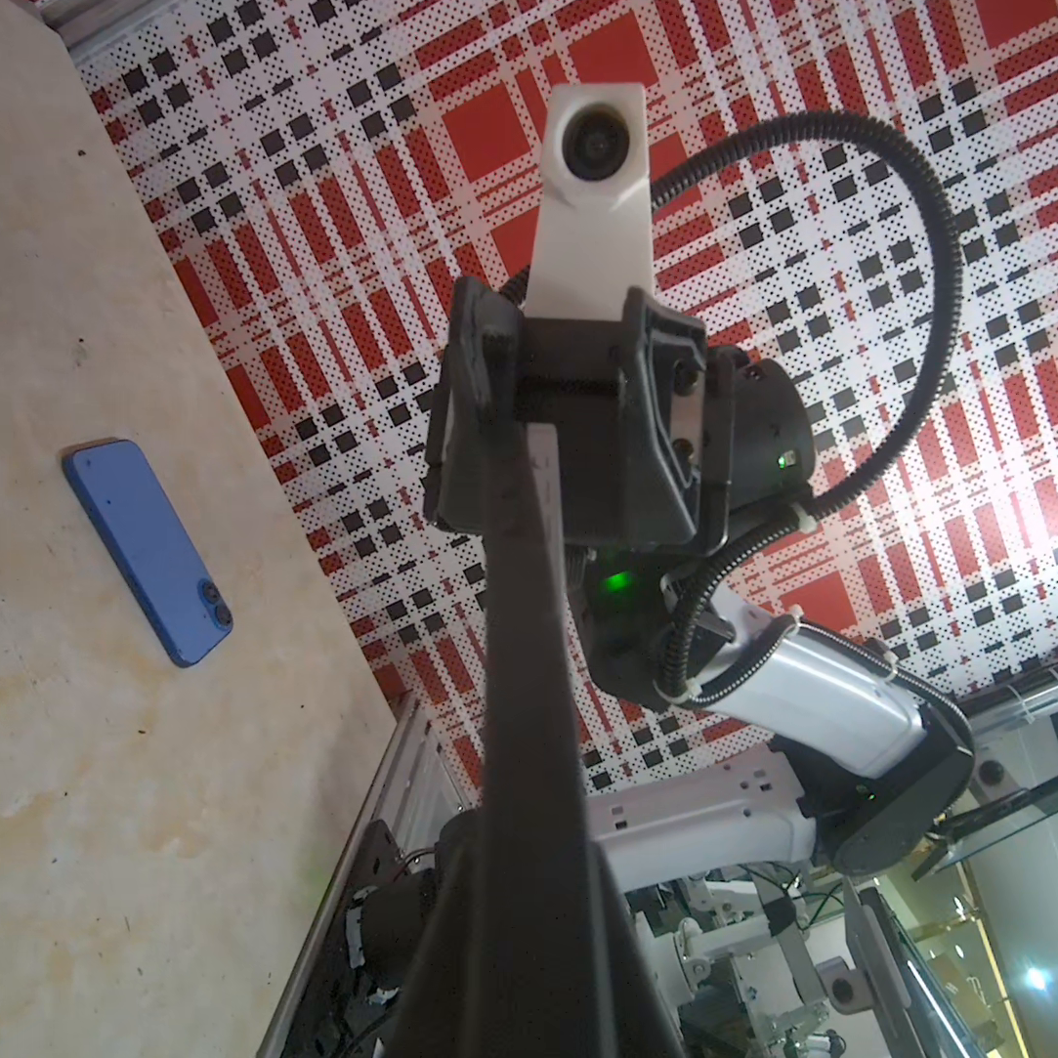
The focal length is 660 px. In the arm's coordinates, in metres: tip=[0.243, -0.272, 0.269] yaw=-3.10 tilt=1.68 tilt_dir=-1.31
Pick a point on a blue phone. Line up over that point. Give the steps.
Blue phone: pixel (149, 553)
Going straight down, the gripper lands: left of the image
Offset right in the image ≈ -0.062 m, after correcting for the viewing angle (in raw pixels, the point is right of the landing spot)
Offset up in the image ≈ 0.338 m
Image right, in the arm's axes = (cos(yaw), sin(yaw)) = (cos(-3.10), sin(-3.10)) = (-0.999, -0.042)
Image up, in the arm's axes = (-sin(yaw), cos(yaw)) = (0.042, -0.999)
Move = offset right · image right + offset up · image up = -0.062 · (-0.999, -0.042) + 0.338 · (0.042, -0.999) = (0.076, -0.335) m
Target = tip + move = (0.243, -0.272) + (0.076, -0.335) = (0.319, -0.607) m
Length of the move = √(0.076² + (-0.335)²) = 0.344 m
Lined up before moving (within 0.02 m)? 0.344 ≥ 0.02, so no
